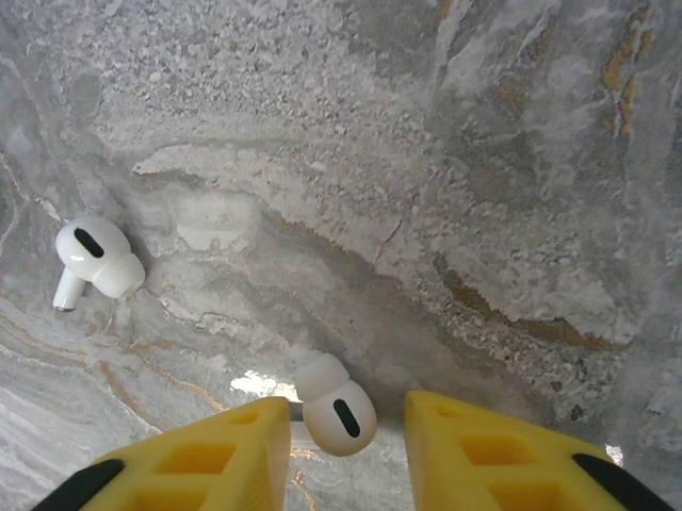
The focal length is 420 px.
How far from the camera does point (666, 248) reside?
0.075 metres

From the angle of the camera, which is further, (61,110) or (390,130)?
(61,110)

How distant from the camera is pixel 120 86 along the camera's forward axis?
10.6 centimetres

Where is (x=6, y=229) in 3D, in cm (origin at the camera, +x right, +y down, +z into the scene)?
(-10.4, -0.8, 12.8)

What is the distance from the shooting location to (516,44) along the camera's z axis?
0.077m

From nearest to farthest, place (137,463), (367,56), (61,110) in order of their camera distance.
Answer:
(137,463)
(367,56)
(61,110)

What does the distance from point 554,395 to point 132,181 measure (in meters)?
0.113

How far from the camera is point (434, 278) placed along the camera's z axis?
0.089 metres

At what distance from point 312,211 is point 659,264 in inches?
2.71

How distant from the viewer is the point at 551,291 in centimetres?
8.2

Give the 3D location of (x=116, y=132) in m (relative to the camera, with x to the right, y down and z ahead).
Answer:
(-0.059, -0.032, 0.108)

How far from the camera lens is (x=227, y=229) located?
103mm

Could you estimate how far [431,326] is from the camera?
0.091 meters

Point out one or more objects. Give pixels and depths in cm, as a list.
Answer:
- earbud [336,410]: 9.0 cm

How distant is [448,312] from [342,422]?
3.3 centimetres

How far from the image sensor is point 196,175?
10.3 cm

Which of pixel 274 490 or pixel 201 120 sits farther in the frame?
pixel 201 120

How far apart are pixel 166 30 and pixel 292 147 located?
0.043 metres
